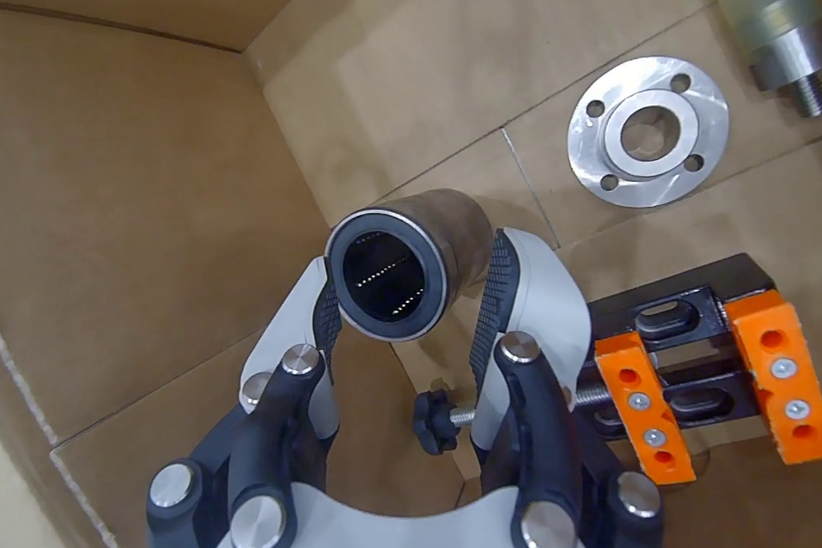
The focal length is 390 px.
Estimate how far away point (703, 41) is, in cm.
14.0
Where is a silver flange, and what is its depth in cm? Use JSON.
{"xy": [646, 132], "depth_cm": 15.7}
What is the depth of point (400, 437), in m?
0.20
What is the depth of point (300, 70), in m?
0.21
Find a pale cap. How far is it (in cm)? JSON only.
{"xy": [775, 25], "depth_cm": 11.6}
